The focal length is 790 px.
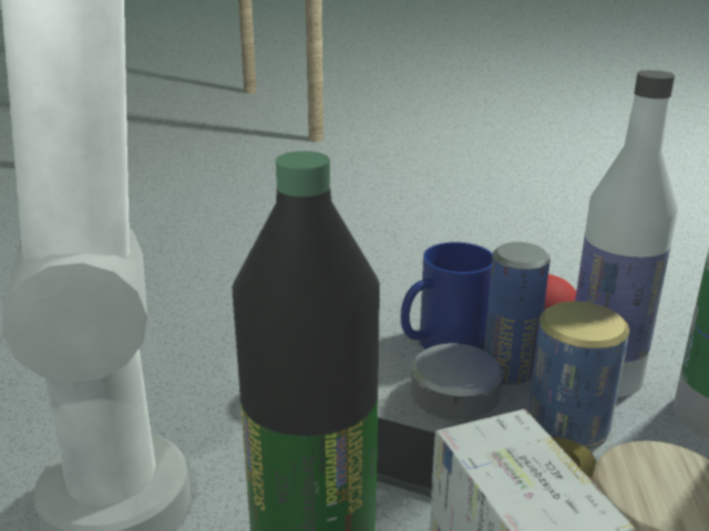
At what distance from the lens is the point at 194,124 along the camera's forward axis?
5.106 feet

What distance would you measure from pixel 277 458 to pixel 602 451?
0.339 metres

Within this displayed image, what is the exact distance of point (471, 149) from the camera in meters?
1.422

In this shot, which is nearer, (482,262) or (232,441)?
(232,441)

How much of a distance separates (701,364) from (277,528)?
1.329ft

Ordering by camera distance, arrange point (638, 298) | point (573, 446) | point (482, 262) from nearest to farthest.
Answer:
point (573, 446) < point (638, 298) < point (482, 262)

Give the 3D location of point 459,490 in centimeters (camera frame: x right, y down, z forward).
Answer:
(5.9, 12.7, 44.8)

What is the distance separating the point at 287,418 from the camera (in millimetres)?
464

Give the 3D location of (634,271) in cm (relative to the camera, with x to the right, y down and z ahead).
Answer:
(24.7, 0.5, 70.1)

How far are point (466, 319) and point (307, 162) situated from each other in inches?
15.98

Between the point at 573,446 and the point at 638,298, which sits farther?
the point at 638,298

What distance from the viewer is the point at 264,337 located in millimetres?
444

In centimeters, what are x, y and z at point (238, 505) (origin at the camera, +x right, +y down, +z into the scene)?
(-9.2, 19.1, 63.3)

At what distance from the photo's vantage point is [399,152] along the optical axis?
1410mm

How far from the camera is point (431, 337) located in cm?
82.1

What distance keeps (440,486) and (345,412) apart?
7.3 centimetres

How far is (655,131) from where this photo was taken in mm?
667

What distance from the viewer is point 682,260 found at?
3.366 ft

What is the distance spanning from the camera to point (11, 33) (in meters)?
0.443

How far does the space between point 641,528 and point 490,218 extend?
2.440 ft

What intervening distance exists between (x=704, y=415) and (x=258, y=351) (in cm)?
45.0

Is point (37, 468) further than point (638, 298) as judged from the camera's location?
No

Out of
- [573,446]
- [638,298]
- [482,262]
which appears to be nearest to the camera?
[573,446]
